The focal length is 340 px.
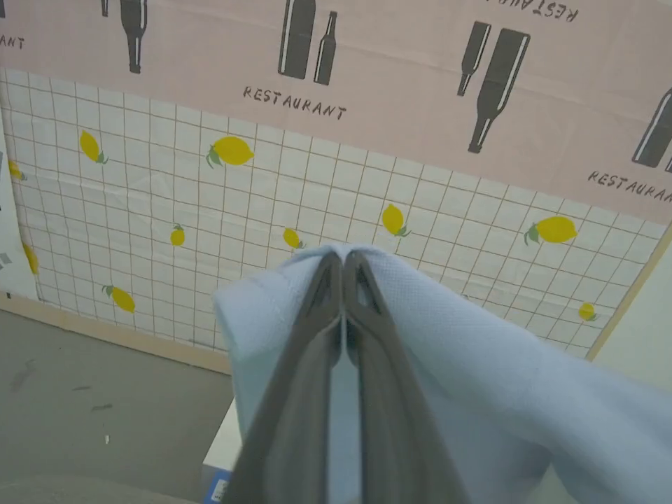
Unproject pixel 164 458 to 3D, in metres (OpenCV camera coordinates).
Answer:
(-0.341, 0.410, 0.674)

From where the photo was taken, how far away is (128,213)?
684 mm

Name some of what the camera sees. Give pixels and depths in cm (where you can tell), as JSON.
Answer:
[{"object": "lemon-tiled wall panel", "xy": [305, 197], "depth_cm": 62.7}, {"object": "garment", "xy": [479, 364]}]

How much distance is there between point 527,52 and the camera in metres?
0.494

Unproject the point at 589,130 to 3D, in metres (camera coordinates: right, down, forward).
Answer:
(0.405, -0.195, 0.534)

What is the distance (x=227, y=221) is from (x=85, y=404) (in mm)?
518

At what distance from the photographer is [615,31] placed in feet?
1.542

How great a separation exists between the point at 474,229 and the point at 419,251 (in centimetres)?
10.6

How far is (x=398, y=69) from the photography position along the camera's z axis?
0.521m

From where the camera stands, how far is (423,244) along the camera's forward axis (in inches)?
25.39

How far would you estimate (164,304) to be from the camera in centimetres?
78.0

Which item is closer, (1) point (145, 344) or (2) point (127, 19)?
(2) point (127, 19)

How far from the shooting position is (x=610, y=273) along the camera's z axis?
2.067ft

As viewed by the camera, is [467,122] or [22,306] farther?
[22,306]

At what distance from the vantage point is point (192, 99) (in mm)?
570

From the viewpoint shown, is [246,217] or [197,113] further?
[246,217]

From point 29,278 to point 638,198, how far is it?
129.4 centimetres

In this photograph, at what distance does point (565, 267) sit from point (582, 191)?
14.4 centimetres
